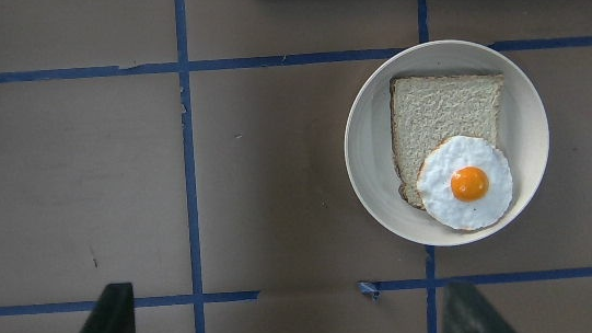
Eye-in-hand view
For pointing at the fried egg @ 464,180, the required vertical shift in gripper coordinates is down.
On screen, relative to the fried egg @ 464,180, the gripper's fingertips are lower.
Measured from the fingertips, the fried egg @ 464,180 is 379 millimeters away.
